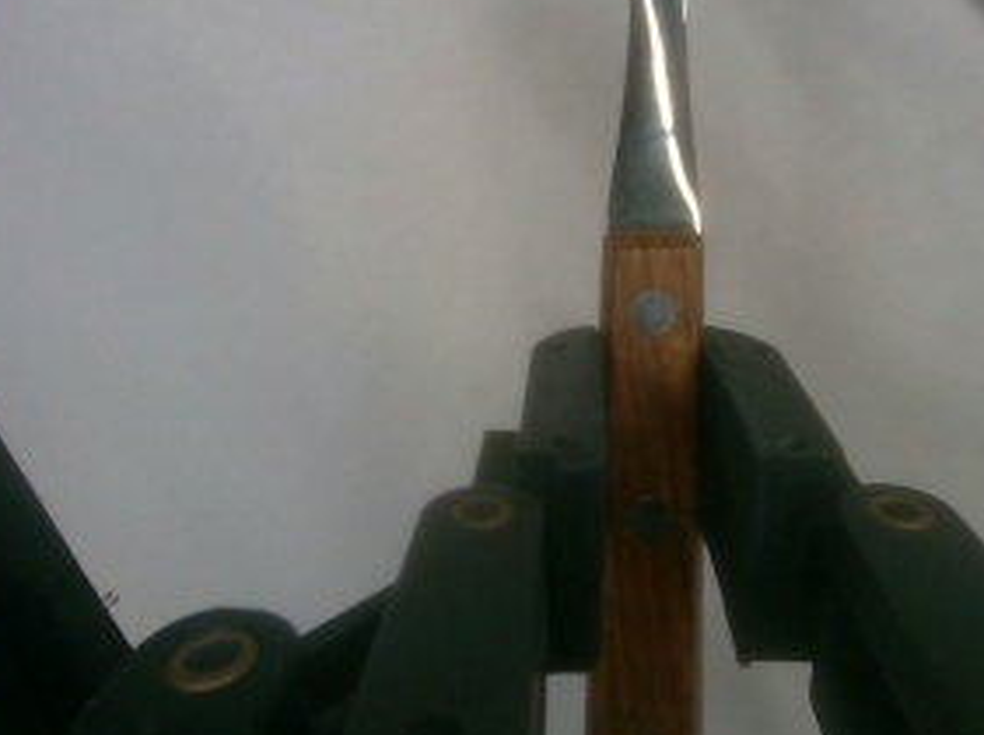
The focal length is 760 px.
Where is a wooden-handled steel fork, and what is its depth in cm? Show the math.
Location: (653, 351)
Endpoints: (605, 335), (700, 336)
Size in pixels = √((700 − 605)² + (336 − 335)²) = 95 px
True size ≈ 1.0 cm
Distance from the camera = focal length × true size ÷ size in pixels = 760 × 1.0 ÷ 95 = 8.0 cm
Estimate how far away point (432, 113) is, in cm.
15.4
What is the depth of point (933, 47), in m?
0.15
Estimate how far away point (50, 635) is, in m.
0.15
